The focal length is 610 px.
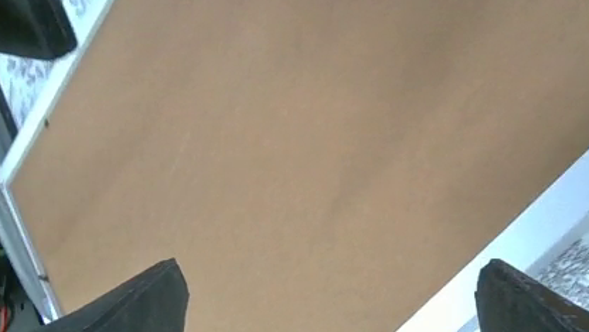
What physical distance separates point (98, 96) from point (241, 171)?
0.165m

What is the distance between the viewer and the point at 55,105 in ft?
1.621

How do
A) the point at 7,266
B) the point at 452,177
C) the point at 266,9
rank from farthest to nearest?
1. the point at 7,266
2. the point at 266,9
3. the point at 452,177

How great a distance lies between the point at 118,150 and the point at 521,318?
1.193 feet

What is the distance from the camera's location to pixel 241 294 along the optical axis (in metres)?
0.338

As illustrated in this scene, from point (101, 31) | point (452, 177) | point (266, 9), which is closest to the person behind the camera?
point (452, 177)

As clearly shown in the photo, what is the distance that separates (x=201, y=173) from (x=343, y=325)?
0.133 meters

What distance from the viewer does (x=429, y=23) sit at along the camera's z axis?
10.95 inches

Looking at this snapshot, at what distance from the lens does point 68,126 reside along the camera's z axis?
1.574ft

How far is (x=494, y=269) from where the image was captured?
13.2 cm

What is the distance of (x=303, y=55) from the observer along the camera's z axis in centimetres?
32.6

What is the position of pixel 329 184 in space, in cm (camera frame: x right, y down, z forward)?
(1.8, 1.0, 30.6)

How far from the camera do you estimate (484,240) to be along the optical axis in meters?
0.250

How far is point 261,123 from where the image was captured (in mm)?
341

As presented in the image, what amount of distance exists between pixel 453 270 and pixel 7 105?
47.2cm

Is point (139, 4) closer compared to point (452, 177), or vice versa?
point (452, 177)

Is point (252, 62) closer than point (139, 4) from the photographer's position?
Yes

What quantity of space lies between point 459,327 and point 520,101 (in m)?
0.098

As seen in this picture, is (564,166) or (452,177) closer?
(564,166)

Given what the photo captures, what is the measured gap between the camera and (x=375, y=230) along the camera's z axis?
28.5cm

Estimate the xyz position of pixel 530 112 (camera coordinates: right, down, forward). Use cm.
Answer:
(9.6, -2.2, 24.3)

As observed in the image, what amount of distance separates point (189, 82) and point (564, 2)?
227mm

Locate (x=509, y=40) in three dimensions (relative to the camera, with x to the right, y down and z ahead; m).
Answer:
(0.090, -0.052, 0.253)
